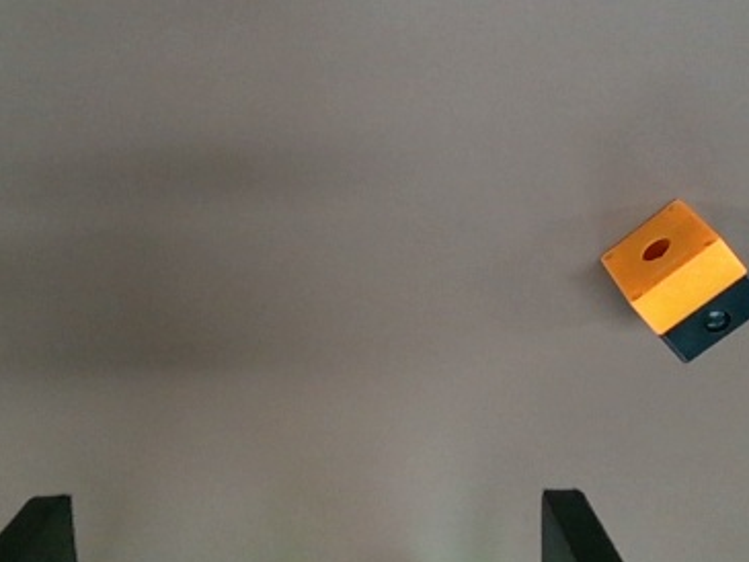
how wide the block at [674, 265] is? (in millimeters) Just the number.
72

